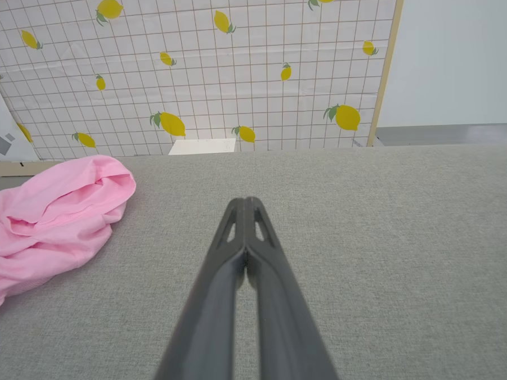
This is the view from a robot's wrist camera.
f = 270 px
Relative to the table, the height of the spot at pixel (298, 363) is 6 in.
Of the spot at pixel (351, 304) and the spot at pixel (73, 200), the spot at pixel (351, 304) is lower.
